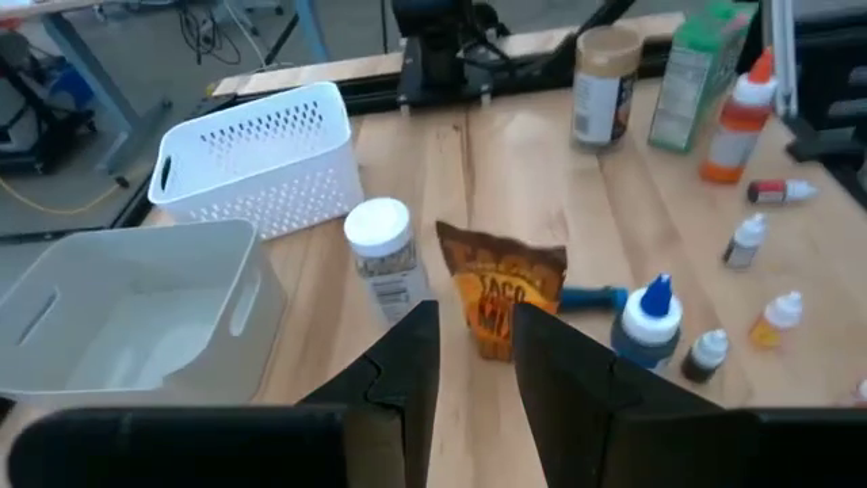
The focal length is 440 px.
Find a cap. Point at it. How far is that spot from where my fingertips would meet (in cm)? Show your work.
Where the fingertips would meet: at (477, 324), depth ≈ 11.0 cm
Cap: at (377, 229), depth ≈ 29.1 cm
Forward = object depth - fingertip depth = 29.1 - 11.0 = 18.1 cm
Right of the fingertips ≈ -5.0 cm
Down from the fingertips ≈ -3.1 cm
Distance = √(forward² + right² + down²) = √(18.1² + (-5.0)² + (-3.1)²) = 19.0 cm
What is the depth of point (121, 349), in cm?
39.1
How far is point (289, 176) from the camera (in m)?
0.406
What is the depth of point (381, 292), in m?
0.317
